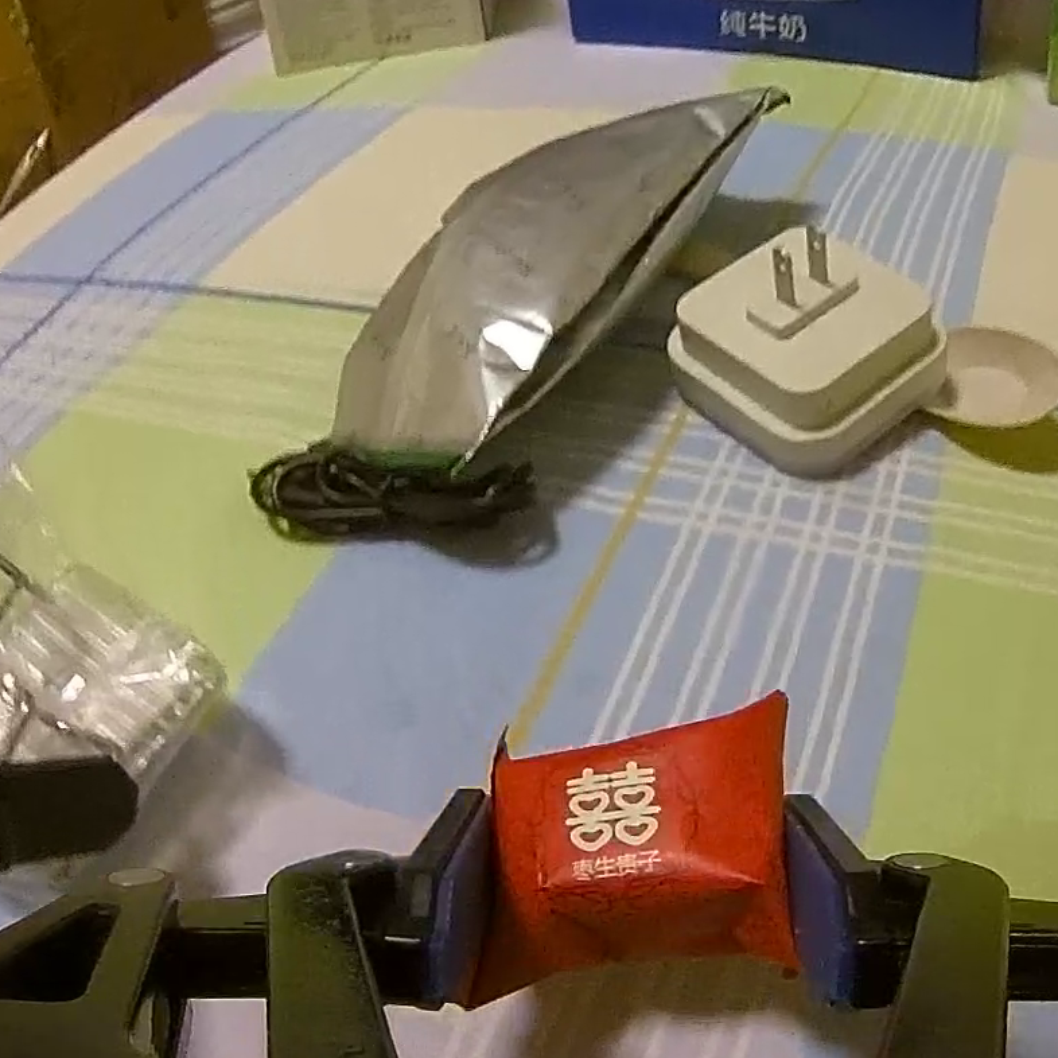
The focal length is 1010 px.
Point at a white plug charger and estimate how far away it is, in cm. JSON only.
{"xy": [805, 346], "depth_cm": 25.0}
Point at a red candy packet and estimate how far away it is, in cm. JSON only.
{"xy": [648, 844], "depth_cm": 12.6}
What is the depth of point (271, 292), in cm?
35.2
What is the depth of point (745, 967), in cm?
17.1
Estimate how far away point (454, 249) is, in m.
0.268
